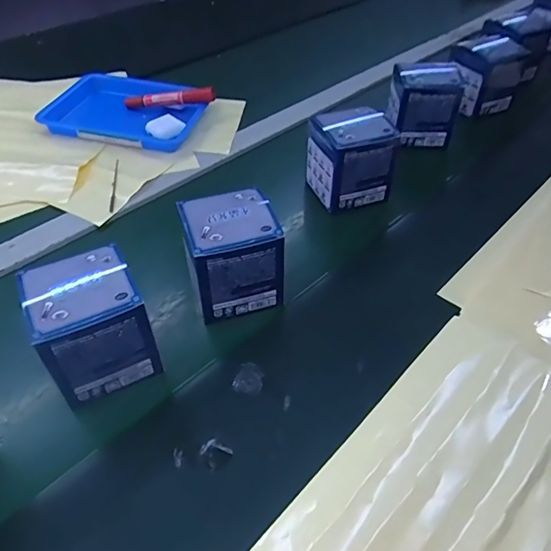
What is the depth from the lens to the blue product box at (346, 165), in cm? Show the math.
Edge pixels: (352, 108), (352, 208)
Physical size across the view ≈ 12.0 cm
Size in pixels = 208 − 108 = 100 px
Focal length ≈ 470 px
Distance = focal length × physical size / size in pixels = 470 × 12.0 / 100 = 56.4 cm
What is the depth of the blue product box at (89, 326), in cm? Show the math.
Edge pixels: (68, 257), (109, 393)
Physical size across the view ≈ 11.8 cm
Size in pixels = √((109 − 68)² + (393 − 257)²) = 142 px
Distance = focal length × physical size / size in pixels = 470 × 11.8 / 142 = 39.1 cm
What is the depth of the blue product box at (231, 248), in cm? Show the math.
Edge pixels: (225, 193), (248, 314)
Physical size across the view ≈ 11.8 cm
Size in pixels = √((248 − 225)² + (314 − 193)²) = 123 px
Distance = focal length × physical size / size in pixels = 470 × 11.8 / 123 = 45.1 cm
